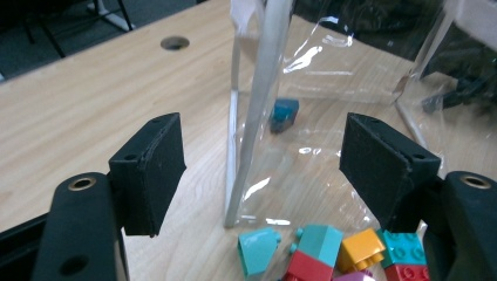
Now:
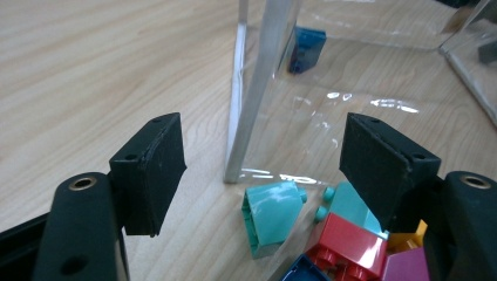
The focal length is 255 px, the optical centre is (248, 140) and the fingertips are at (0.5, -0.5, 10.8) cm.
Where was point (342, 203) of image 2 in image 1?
[306, 241]
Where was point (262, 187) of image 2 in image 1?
[250, 233]
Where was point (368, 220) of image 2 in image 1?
[322, 254]
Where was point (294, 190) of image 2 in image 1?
[272, 233]
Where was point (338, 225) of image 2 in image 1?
[301, 258]
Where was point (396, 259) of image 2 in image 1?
[339, 280]
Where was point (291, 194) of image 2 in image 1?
[269, 236]
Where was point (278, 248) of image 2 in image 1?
[263, 275]
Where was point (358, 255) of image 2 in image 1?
[313, 279]
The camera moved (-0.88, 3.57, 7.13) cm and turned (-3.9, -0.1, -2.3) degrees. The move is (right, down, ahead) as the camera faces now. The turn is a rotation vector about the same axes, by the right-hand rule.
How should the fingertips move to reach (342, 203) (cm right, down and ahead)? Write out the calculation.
Match in image 1: (306, 241)
Lens distortion: small
Corrected for the turn = (306, 241) rotated by (3.9, 0.1, 2.3) degrees = (301, 224)
Disparity in x = 301 − 342 = -41 px
Pixels from centre = 301 − 248 = 53 px
Depth = (focal length × move right − pixels from centre × move ahead) ÷ disparity = (255 × (-0.88) − 53 × 7.13) ÷ (-41) = (-224.4 − 377.89) ÷ (-41) = -602.29 ÷ (-41) = 14.7 cm
Right of the camera = (x − centre x) × depth ÷ focal length = (342 − 248) × 14.7 ÷ 255 = 5.4 cm
Down from the camera = (y − centre y) × depth ÷ focal length = (203 − 140) × 14.7 ÷ 255 = 3.6 cm
Offset = (right, down, depth) − fingertips = (5.4, 3.6, 14.7) − (0.5, -0.5, 10.8) = (4.9, 4.1, 3.9) cm
Between the fingers? no
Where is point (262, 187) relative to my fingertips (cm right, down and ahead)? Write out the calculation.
Match in image 1: (250, 233)
Lens distortion: small
Corrected for the turn = (250, 233) rotated by (3.9, 0.1, 2.3) degrees = (247, 214)
Disparity in y = 214 − 187 = 27 px
Pixels from centre = 214 − 140 = 74 px
Depth = (focal length × move down − pixels from centre × move ahead) ÷ disparity = (255 × 3.57 − 74 × 7.13) ÷ 27 = (910.35 − 527.62) ÷ 27 = 382.73 ÷ 27 = 14.2 cm
Right of the camera = (x − centre x) × depth ÷ focal length = (262 − 248) × 14.2 ÷ 255 = 0.8 cm
Down from the camera = (y − centre y) × depth ÷ focal length = (187 − 140) × 14.2 ÷ 255 = 2.6 cm
Offset = (right, down, depth) − fingertips = (0.8, 2.6, 14.2) − (0.5, -0.5, 10.8) = (0.3, 3.1, 3.4) cm
Between the fingers? no
